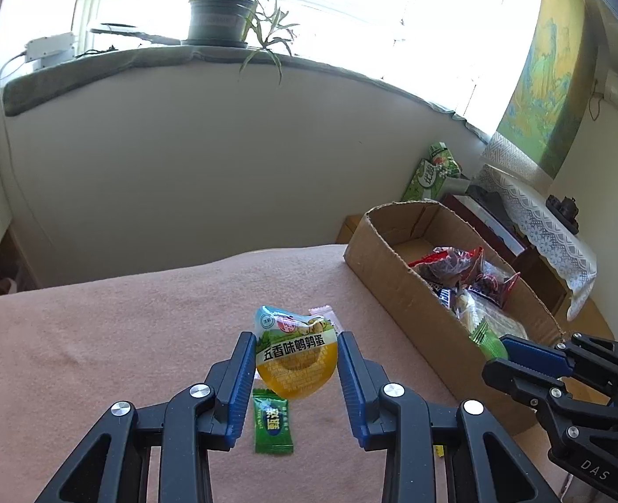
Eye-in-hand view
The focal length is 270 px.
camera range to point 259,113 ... 52.2 cm.
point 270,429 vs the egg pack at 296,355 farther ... Point 270,429.
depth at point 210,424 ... 6.4 cm.
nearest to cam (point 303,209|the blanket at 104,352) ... The blanket at 104,352.
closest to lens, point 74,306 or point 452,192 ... Point 74,306.
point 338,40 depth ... 108.9 cm.
